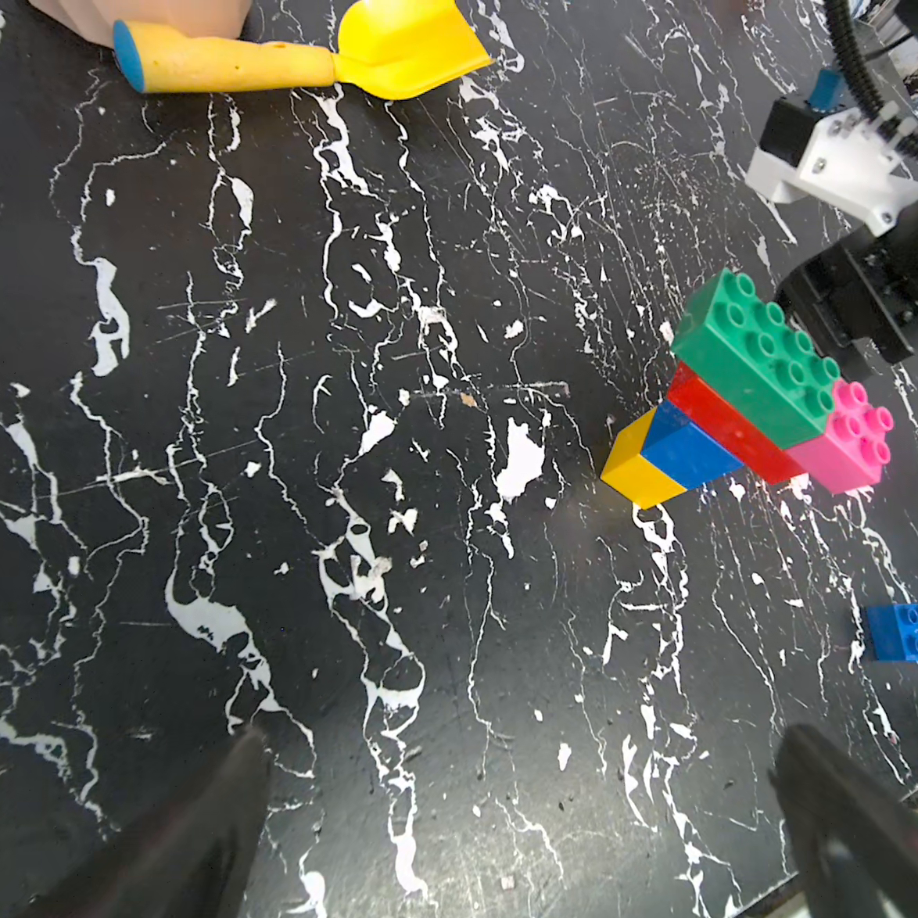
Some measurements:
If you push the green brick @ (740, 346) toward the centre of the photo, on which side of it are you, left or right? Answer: right
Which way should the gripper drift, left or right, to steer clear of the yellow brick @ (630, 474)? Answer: left
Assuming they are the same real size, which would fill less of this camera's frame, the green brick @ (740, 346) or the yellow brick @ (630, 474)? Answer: the yellow brick
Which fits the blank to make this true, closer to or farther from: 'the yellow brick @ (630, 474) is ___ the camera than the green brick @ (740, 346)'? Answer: farther from
